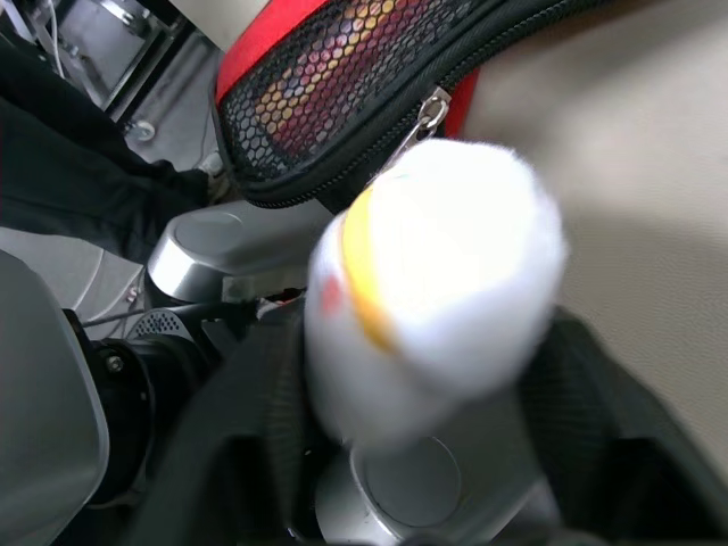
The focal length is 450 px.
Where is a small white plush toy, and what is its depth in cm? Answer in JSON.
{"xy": [436, 275], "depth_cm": 6.4}
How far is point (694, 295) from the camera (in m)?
0.110
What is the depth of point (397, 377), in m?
0.068
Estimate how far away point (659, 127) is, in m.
0.121
